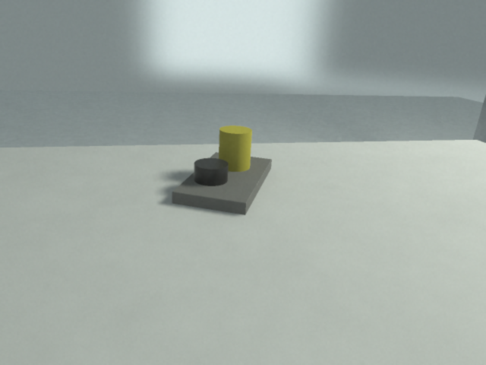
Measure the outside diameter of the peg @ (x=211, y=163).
41 millimetres

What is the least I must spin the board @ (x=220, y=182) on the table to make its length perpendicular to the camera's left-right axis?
13 degrees

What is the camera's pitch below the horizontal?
22 degrees

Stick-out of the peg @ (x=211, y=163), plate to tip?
21 millimetres

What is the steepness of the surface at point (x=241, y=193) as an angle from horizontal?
0 degrees

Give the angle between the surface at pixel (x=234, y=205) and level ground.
89 degrees

